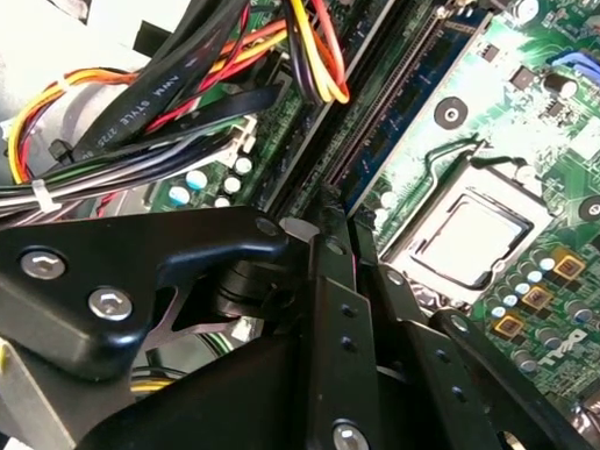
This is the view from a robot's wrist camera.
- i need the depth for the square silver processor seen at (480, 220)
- Its depth is about 0.181 m.
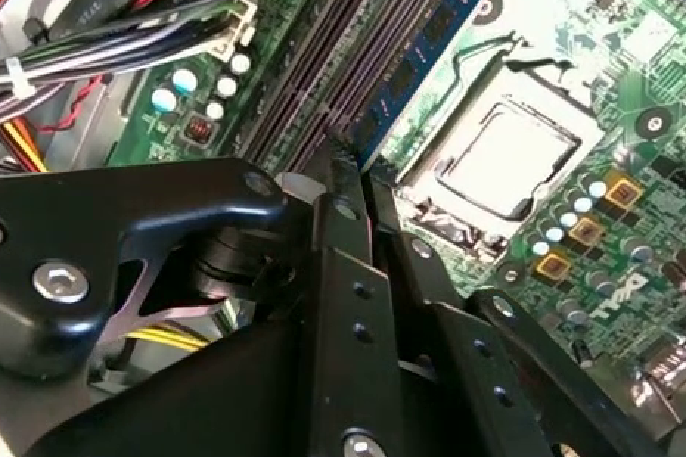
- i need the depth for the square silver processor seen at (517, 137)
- Its depth is about 0.195 m.
